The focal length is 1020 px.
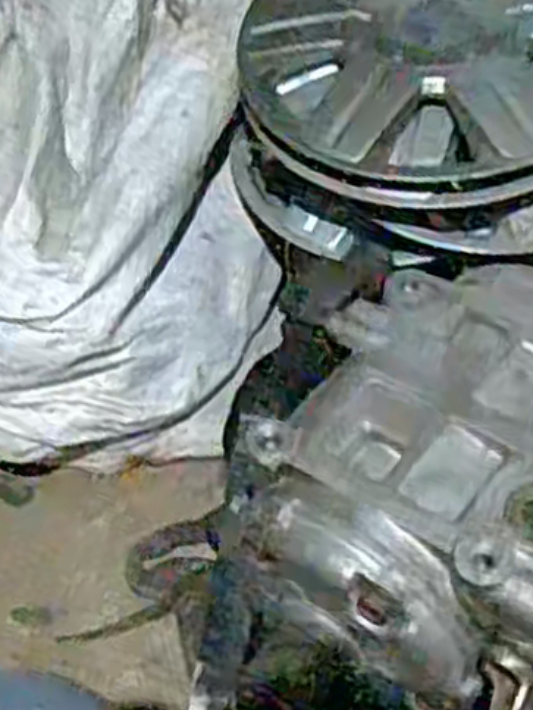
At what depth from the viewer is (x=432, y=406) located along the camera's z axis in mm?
474

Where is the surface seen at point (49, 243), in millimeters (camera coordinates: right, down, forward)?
(-198, -101, 934)

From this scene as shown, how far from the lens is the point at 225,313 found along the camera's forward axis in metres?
1.050

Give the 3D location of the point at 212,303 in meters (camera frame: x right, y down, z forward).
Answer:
(-0.055, -0.051, 1.042)

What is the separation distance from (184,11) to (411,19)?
22.9cm

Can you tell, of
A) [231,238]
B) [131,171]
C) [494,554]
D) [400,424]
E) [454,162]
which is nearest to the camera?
[494,554]

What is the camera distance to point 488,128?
865mm

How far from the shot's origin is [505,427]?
467 mm

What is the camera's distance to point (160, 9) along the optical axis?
3.440 ft

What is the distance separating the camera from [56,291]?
3.021 feet

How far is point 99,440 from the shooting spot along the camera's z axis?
3.375 ft

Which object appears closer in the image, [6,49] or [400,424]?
[400,424]

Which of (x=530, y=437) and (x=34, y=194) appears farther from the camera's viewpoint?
(x=34, y=194)

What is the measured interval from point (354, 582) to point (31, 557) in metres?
0.766

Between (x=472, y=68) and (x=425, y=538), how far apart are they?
1.844ft

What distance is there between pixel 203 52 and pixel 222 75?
27mm

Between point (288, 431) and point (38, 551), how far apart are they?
2.373ft

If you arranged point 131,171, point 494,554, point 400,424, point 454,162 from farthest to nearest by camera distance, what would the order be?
point 131,171 → point 454,162 → point 400,424 → point 494,554

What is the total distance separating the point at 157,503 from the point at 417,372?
662mm

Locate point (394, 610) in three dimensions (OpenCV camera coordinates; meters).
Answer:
(0.055, 0.109, 0.432)

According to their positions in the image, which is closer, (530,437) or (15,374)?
(530,437)

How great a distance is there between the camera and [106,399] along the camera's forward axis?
1.002m

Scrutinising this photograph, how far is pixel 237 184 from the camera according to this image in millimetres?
1056
